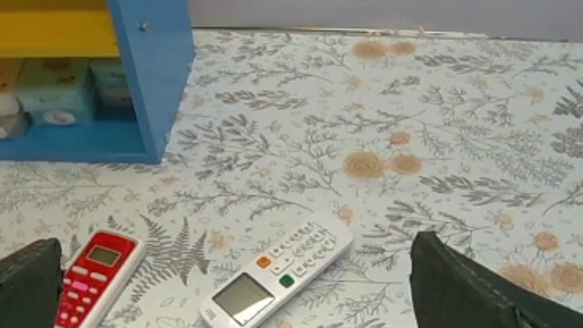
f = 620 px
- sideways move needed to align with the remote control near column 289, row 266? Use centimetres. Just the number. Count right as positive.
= +3.9
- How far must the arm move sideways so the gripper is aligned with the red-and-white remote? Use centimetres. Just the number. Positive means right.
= -11.7
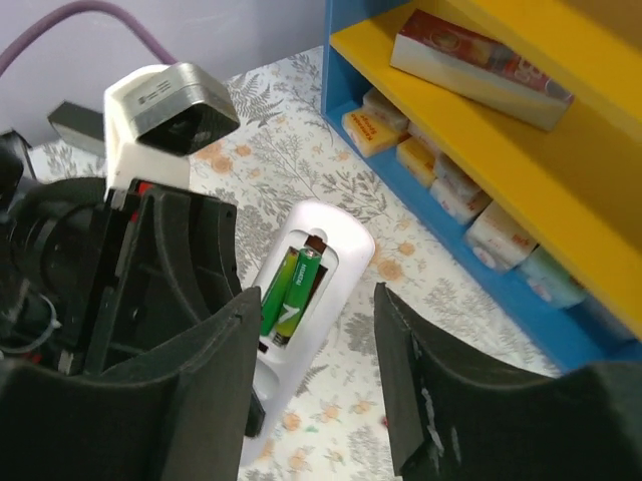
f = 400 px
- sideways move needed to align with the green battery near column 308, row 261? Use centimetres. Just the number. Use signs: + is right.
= -0.5
